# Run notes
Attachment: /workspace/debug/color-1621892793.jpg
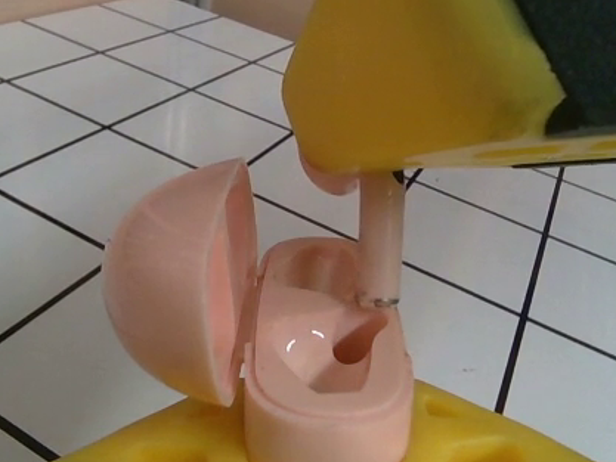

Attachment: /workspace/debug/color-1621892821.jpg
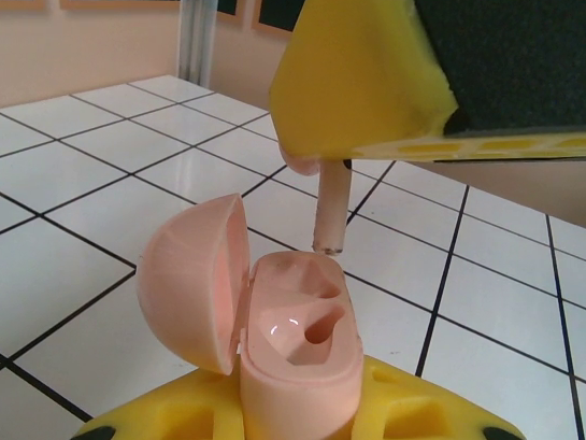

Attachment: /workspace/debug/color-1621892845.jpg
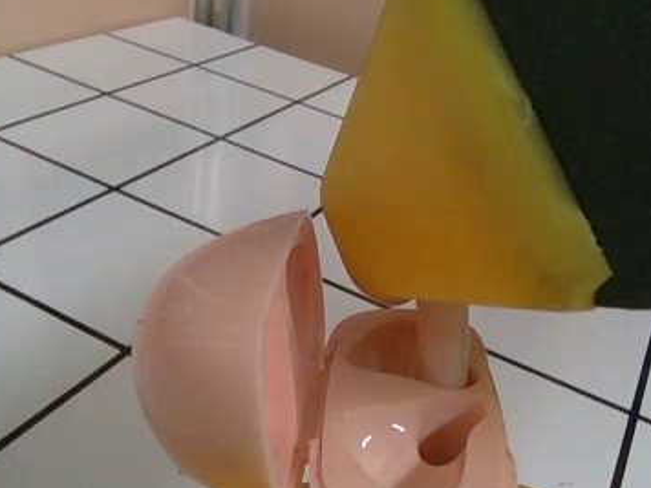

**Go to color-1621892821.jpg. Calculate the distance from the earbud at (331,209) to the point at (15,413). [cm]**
20.5 cm

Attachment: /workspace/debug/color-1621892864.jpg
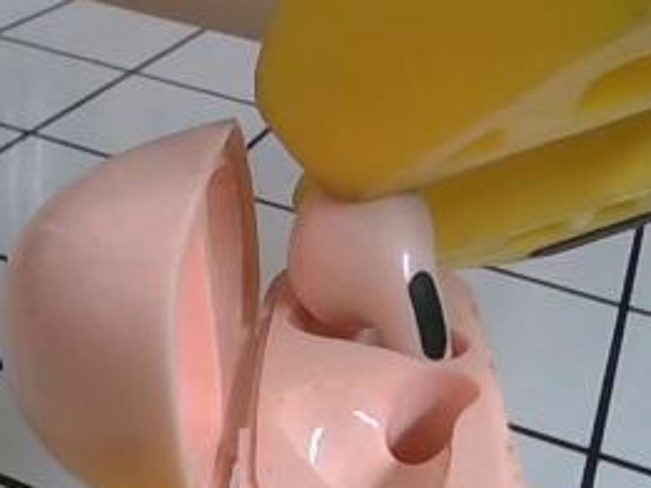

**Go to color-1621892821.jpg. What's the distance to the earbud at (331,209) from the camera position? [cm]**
8.4 cm

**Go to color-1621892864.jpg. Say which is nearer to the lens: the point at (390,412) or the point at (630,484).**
the point at (390,412)

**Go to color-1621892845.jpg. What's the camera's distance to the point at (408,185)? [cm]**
7.1 cm

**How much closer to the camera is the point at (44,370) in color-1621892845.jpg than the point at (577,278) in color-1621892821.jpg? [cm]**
12.7 cm

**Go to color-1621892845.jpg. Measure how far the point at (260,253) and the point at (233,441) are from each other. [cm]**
2.0 cm

